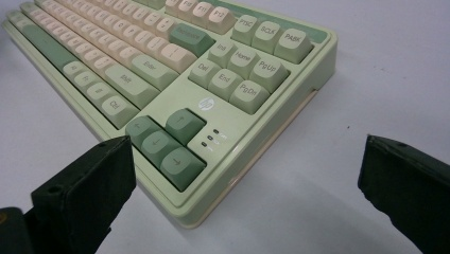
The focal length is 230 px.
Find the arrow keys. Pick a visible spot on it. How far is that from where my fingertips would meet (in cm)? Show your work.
Where the fingertips would meet: pixel (242, 140), depth: about 11.2 cm
Arrow keys: pixel (165, 144), depth: about 12.6 cm
Forward = object depth - fingertip depth = 12.6 - 11.2 = 1.4 cm
Right of the fingertips: about -4.1 cm
Down from the fingertips: about 0.3 cm
Distance = sqrt(forward^2 + right^2 + down^2) = sqrt(1.4^2 + (-4.1)^2 + 0.3^2) = 4.3 cm
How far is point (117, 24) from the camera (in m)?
0.21
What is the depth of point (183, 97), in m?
0.15
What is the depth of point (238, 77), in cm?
14.1
